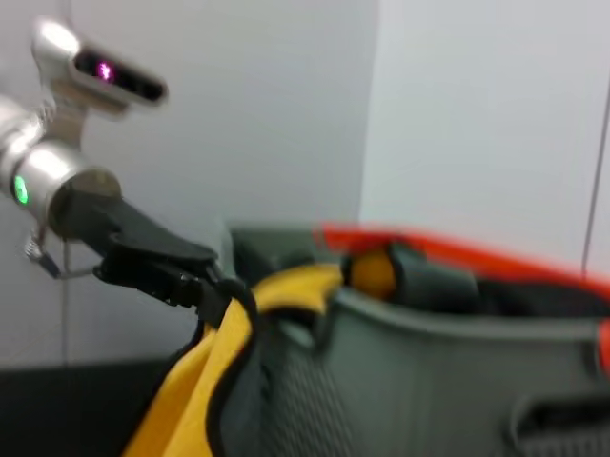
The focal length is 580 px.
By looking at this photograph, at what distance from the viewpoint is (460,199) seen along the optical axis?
0.638 meters

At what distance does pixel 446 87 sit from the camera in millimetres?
670

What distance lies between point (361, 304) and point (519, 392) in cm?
9.4

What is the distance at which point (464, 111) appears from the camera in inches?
25.18

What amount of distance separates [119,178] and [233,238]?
22.7 cm

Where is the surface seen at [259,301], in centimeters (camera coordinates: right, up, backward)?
(-3.7, -5.1, -40.8)

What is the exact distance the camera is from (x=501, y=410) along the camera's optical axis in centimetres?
30.4

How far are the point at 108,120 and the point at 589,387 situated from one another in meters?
0.564

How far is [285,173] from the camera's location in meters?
0.787

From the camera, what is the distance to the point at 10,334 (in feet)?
2.202

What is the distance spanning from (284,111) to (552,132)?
0.357 m

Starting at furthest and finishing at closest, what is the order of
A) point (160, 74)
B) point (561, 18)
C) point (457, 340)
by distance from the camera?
1. point (160, 74)
2. point (561, 18)
3. point (457, 340)

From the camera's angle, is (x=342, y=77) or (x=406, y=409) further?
(x=342, y=77)

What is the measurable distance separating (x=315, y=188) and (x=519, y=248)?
33.2 cm

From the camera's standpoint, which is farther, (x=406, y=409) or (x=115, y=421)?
(x=115, y=421)

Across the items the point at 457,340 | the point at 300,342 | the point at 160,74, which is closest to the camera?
the point at 457,340

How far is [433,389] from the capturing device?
0.292m

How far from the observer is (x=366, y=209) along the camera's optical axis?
831 millimetres

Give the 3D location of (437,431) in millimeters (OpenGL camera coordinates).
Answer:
(65, -103, -297)

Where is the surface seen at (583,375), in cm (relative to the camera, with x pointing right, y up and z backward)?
(14.8, -7.9, -31.7)

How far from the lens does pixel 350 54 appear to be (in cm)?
79.4

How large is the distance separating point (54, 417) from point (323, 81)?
1.690 ft

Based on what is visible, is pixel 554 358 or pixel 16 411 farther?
pixel 16 411
